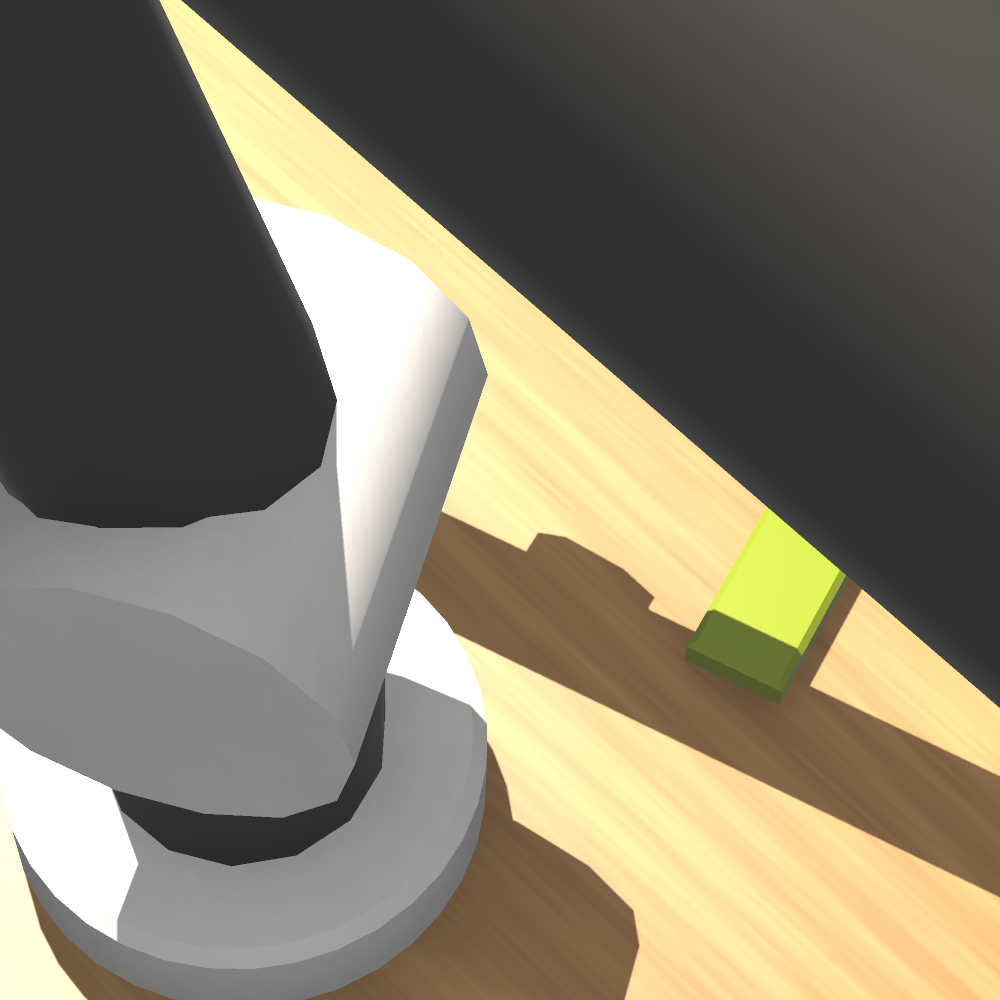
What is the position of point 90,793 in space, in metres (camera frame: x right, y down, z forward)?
(-0.108, 0.078, 0.769)

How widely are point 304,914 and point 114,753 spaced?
98 mm

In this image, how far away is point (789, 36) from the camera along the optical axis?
1.031ft

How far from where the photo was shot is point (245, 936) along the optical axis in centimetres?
74.9

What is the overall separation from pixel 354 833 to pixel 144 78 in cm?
27.7

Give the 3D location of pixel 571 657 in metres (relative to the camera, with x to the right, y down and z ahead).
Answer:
(0.020, 0.045, 0.833)

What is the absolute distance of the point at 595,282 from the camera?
333 mm

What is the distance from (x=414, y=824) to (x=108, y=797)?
81mm

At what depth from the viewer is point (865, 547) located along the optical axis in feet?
1.099

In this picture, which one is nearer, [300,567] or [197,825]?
[300,567]

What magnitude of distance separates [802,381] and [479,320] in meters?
0.572

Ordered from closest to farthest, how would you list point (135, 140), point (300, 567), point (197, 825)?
1. point (135, 140)
2. point (300, 567)
3. point (197, 825)

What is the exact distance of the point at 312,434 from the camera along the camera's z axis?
0.632 m

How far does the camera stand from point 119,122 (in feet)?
1.776

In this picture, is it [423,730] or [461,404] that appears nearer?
[461,404]

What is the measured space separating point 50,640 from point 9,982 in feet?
0.579

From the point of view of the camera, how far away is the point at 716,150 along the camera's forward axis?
0.317m

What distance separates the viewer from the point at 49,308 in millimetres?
559

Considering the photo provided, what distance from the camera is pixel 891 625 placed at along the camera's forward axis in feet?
2.759

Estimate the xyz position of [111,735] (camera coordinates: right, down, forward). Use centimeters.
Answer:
(-8.9, 5.4, 66.9)

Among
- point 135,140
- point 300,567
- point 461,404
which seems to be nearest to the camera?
point 135,140

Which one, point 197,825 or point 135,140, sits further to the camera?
point 197,825

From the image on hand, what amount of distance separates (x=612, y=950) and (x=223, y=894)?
0.109 meters
